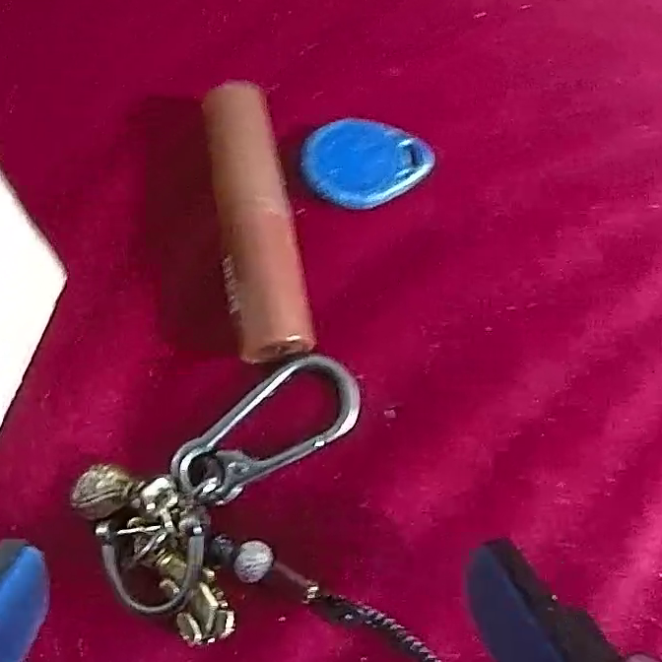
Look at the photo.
Prompt: A bar sliding in from the left side of the image would reach which one last, the blue tag @ (357, 165) or the keychain?
Response: the blue tag

Prompt: When shrinking the frame from the right edge only, which survives the crop longest, the keychain or the brown tube?
Response: the keychain

Prompt: Trimming the picture strip by strip from its top, does the keychain survive longer than the brown tube?
Response: yes

